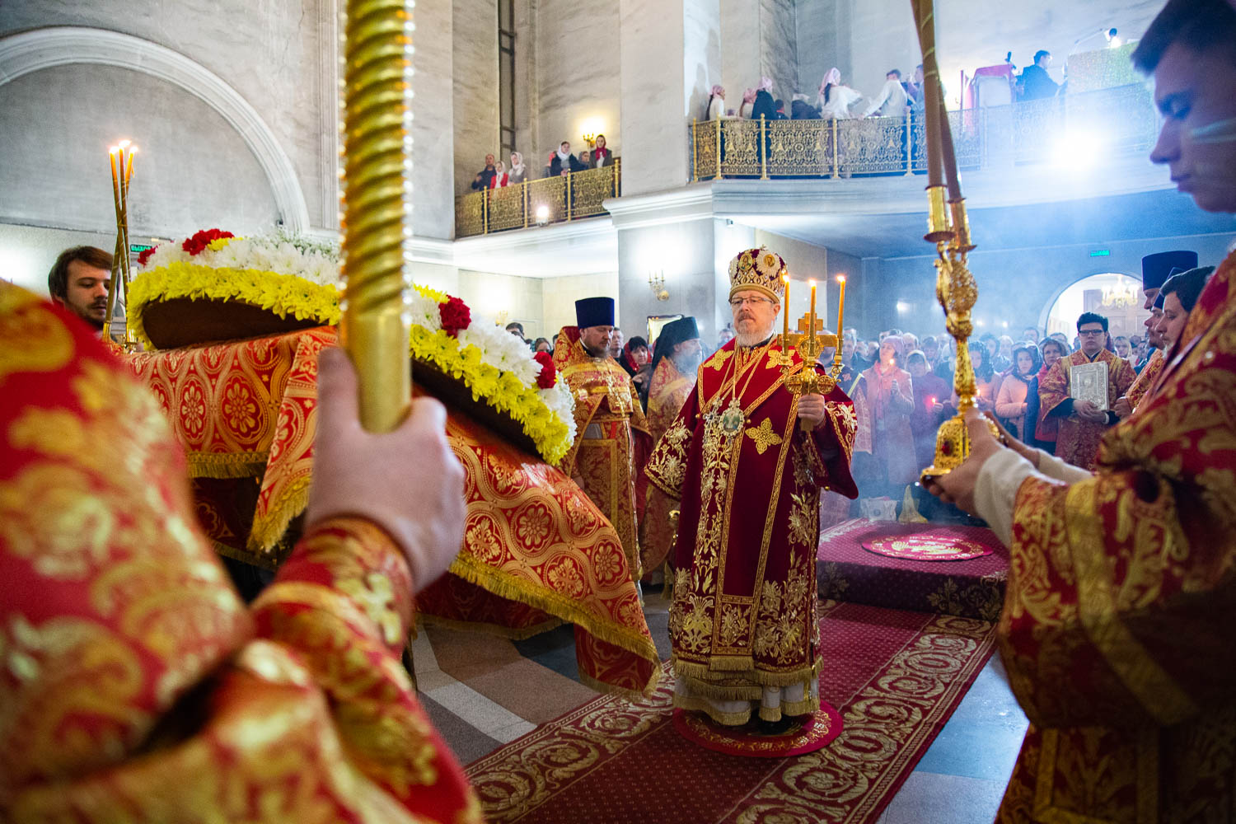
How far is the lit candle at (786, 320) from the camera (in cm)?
296.1
